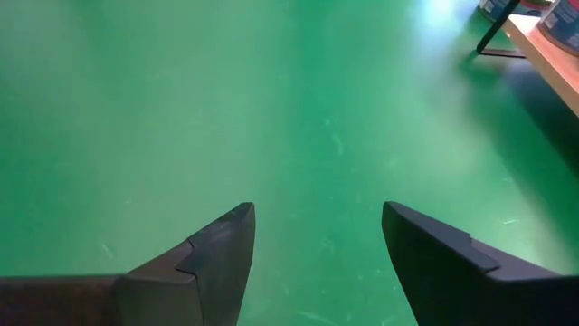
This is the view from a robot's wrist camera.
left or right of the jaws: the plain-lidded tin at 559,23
Right
